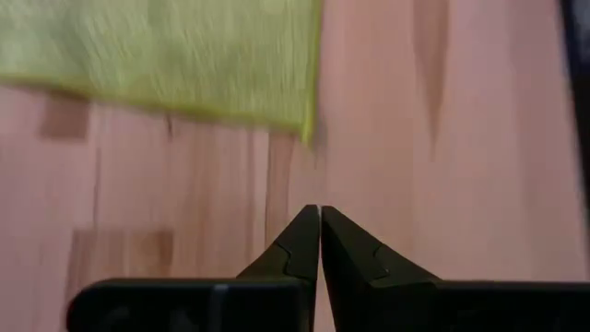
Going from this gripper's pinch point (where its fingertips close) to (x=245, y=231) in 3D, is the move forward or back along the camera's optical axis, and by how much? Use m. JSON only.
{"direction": "forward", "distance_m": 0.046}

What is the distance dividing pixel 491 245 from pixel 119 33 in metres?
0.254

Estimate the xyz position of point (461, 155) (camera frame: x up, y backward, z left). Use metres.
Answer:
(0.009, -0.199, -0.110)

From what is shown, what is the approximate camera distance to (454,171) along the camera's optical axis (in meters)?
0.195

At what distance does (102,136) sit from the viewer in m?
0.144

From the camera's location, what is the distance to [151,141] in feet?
0.491

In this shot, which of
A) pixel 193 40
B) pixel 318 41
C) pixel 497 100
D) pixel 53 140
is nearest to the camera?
pixel 53 140

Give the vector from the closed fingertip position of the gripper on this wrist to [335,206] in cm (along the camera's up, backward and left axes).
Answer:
(-0.2, -6.0, -1.1)

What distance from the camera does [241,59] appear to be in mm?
168

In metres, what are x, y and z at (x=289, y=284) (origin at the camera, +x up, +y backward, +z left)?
(-0.014, -0.036, 0.001)

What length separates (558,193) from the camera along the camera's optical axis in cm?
21.6

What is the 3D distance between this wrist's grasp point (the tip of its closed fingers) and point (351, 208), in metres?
0.066

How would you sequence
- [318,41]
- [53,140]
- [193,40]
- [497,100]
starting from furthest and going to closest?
[497,100], [318,41], [193,40], [53,140]

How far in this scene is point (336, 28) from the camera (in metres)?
0.188

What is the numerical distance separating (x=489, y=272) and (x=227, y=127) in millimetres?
187

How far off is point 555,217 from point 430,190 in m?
0.107

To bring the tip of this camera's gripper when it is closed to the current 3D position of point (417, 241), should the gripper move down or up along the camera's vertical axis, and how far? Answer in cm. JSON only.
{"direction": "down", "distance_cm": 2.5}

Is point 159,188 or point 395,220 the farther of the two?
point 395,220

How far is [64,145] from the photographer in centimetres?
13.9

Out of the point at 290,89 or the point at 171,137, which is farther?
the point at 290,89

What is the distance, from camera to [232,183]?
0.157m

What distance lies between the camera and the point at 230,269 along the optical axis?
0.150 meters

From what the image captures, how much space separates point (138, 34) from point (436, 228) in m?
0.204

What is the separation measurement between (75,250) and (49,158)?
0.044m

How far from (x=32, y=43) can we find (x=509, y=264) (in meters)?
0.300

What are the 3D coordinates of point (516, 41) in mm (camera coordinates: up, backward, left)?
(98, -228, -170)

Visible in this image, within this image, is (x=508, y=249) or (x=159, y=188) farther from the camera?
(x=508, y=249)
